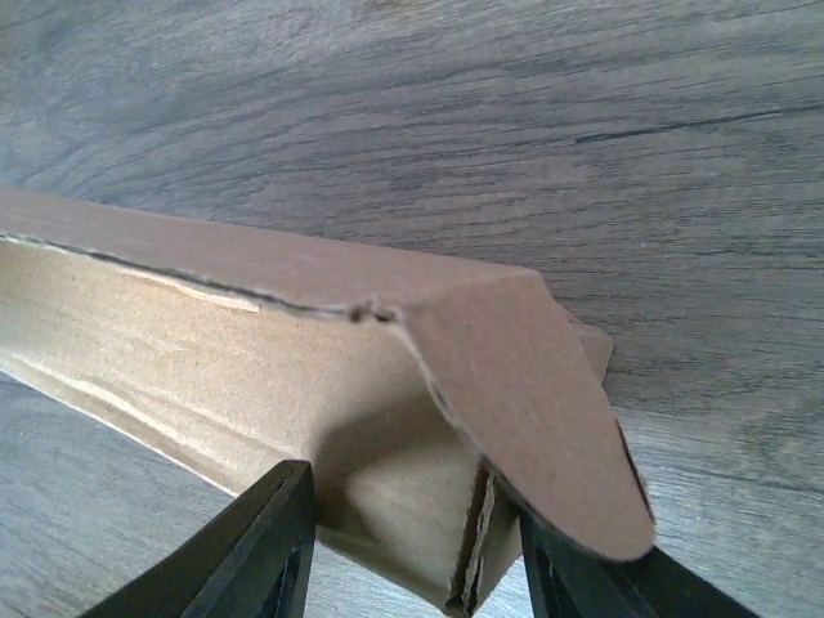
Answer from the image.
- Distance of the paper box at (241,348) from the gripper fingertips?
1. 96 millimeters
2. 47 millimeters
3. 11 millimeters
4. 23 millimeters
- 2. 47 millimeters
